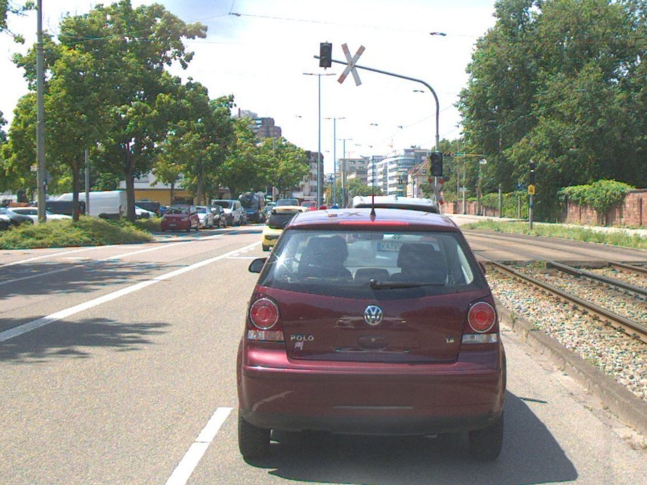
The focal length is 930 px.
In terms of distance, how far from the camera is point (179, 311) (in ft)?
43.6

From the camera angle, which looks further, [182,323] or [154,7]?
[154,7]

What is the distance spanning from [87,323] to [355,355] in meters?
7.40

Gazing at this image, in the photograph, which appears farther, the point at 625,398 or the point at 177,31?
the point at 177,31

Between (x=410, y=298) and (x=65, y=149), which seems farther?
(x=65, y=149)

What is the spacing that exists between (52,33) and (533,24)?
42273mm

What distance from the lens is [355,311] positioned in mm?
5180

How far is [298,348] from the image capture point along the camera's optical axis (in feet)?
17.2

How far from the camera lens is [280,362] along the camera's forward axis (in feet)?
17.4

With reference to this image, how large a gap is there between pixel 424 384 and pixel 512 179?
72.2 meters

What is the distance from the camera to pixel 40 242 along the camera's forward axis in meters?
36.4

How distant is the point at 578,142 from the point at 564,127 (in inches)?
59.2

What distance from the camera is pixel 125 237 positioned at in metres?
40.1

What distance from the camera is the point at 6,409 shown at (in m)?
6.96

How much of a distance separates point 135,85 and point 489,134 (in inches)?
1313

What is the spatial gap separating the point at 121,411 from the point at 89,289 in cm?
1016

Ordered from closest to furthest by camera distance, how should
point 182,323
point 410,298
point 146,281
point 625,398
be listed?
point 410,298 < point 625,398 < point 182,323 < point 146,281

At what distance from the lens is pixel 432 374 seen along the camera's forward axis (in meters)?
5.11

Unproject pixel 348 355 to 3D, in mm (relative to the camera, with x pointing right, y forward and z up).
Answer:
(138, 5182, -596)

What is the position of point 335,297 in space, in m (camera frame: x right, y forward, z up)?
(0.07, 5.22, -0.29)

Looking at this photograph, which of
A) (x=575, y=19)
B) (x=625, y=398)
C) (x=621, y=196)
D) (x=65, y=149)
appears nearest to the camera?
(x=625, y=398)

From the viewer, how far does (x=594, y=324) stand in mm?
12037

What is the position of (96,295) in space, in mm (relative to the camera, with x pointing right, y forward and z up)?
(-3707, 15526, -819)
